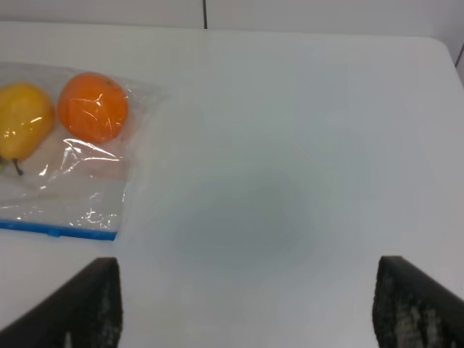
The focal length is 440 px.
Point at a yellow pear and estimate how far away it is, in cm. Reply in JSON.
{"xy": [26, 105], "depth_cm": 48.3}
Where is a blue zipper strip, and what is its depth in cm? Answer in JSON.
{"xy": [55, 231], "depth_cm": 44.0}
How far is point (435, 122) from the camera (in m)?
0.56
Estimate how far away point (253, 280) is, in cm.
40.9
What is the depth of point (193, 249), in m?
0.43
